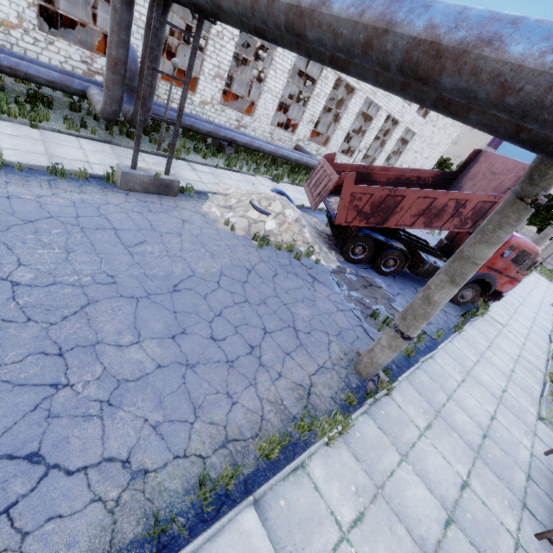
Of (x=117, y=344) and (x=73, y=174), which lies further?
(x=73, y=174)

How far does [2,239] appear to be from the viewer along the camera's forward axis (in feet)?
16.8

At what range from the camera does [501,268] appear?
11672 mm

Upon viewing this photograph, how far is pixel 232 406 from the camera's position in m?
4.54

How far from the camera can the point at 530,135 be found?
8.70 ft

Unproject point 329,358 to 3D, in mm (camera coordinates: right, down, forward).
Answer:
(1239, 1903, 6445)

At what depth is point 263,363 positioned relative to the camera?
5.50 meters

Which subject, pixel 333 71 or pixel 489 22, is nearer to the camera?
pixel 489 22

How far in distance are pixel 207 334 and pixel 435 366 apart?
672 centimetres

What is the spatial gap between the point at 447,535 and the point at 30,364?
678 cm

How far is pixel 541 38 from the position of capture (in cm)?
184

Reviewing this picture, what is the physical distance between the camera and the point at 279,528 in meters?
3.55

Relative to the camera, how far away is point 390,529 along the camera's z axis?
4.12 m

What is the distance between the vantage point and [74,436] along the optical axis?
133 inches

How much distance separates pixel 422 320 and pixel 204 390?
4.17m

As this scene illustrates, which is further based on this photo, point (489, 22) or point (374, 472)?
point (374, 472)

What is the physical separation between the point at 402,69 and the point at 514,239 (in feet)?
38.5

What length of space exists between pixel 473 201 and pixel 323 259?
18.4 ft

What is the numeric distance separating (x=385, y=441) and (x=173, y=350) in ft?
14.3

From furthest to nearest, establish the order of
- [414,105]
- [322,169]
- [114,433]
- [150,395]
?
1. [414,105]
2. [322,169]
3. [150,395]
4. [114,433]

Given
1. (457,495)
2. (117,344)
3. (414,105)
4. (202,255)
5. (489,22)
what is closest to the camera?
(489,22)

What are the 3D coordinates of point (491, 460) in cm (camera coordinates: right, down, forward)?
(474, 407, 610)

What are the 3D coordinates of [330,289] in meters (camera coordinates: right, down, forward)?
(1.76, 0.44, 8.99)
